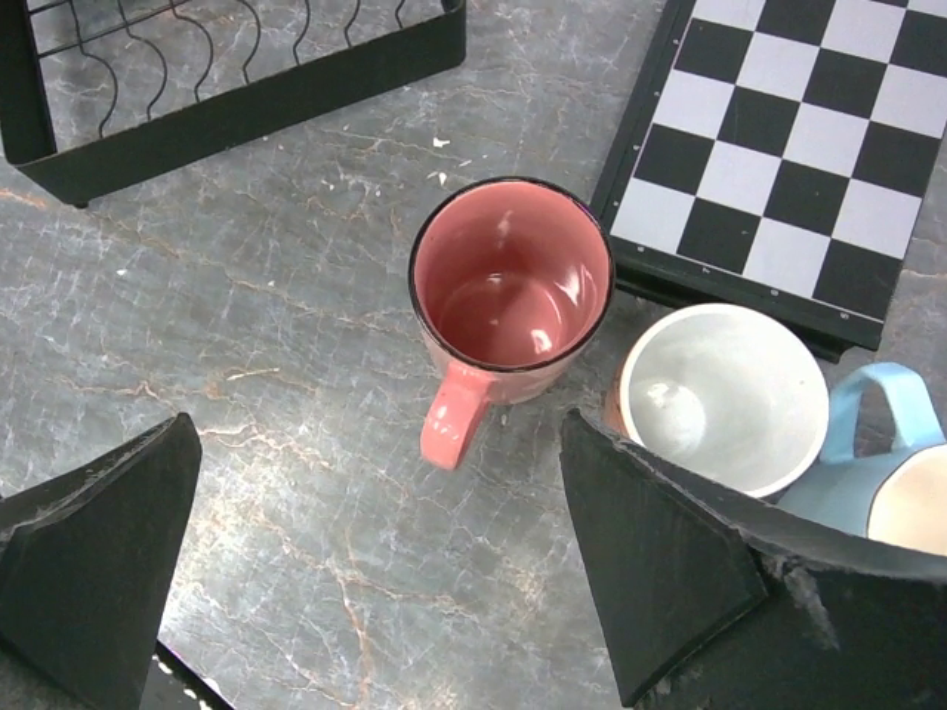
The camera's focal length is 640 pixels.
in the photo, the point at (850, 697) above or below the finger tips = Below.
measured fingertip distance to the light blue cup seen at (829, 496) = 23.3 cm.
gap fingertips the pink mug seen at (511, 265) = 23.7 cm.
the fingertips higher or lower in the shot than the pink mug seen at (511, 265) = Lower.
